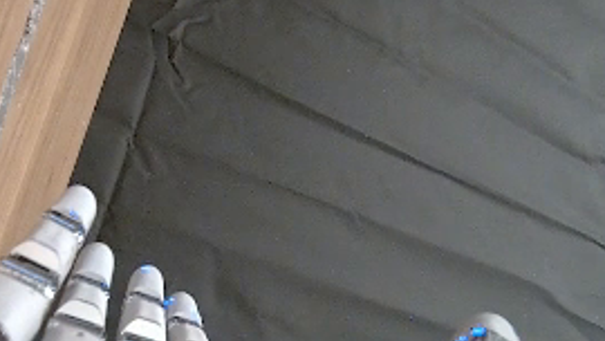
Operator: Tell me the distance between the point at [274, 254] and the point at [319, 164]. Use inches. Round it.
Robot: 5
Operator: Please tell me the depth of the point at [274, 254] as seen from the camera. Use inches. Round it.
Robot: 23
Operator: Along the viewing direction, how far away is the point at [341, 57], in inches? Round it.
Robot: 26
Operator: Please compute the straight-line distance between the point at [341, 57] and the point at [312, 142]. Use inches. Round it.
Robot: 4
